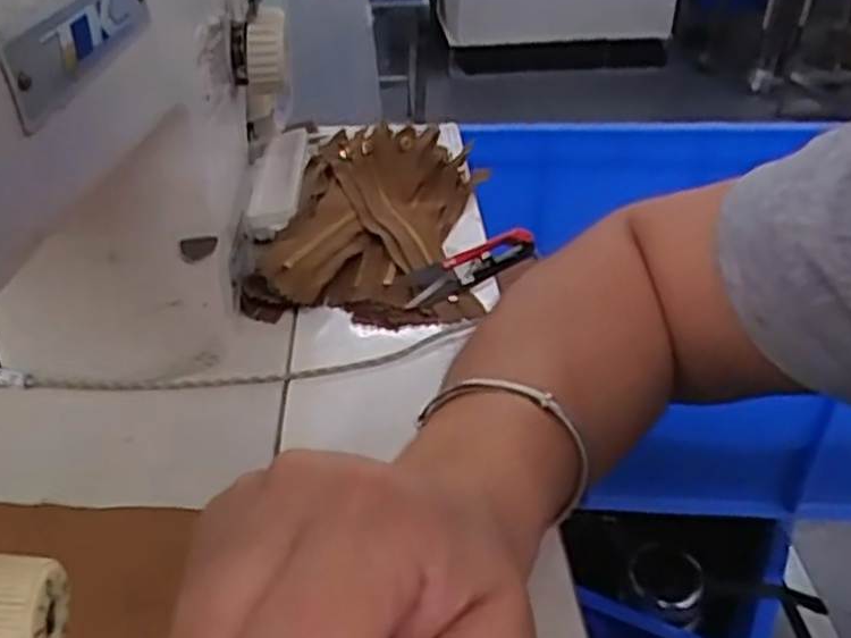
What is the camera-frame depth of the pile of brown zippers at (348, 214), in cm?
53.9
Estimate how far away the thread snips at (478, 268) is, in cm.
48.5
